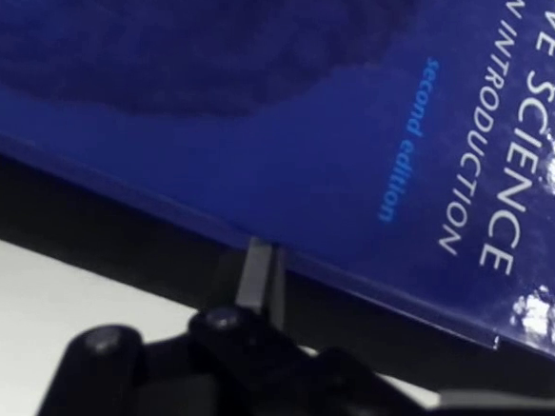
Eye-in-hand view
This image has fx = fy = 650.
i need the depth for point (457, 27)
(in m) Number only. 0.17
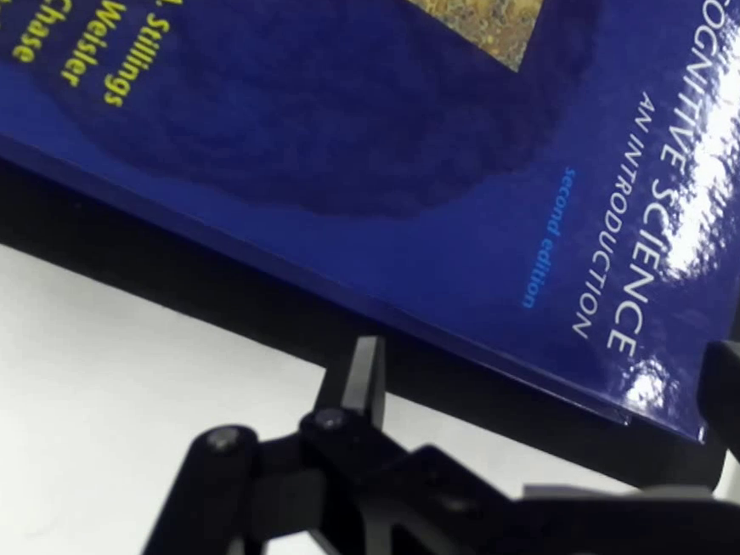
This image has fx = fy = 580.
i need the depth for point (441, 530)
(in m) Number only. 0.08
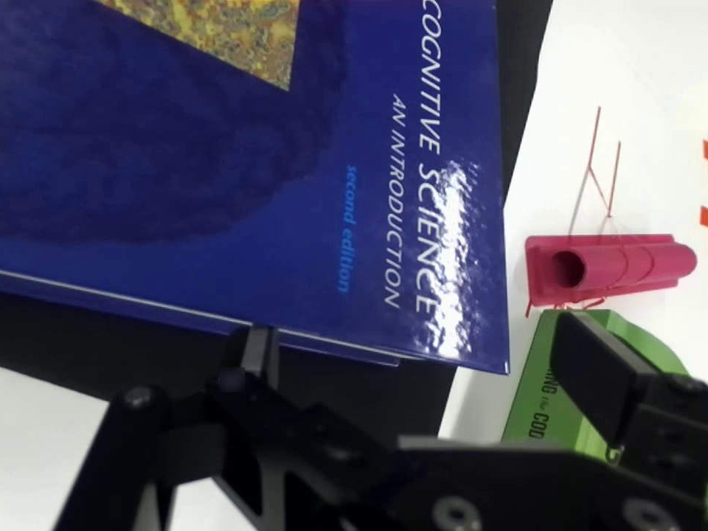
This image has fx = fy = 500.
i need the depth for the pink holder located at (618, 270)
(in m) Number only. 0.33
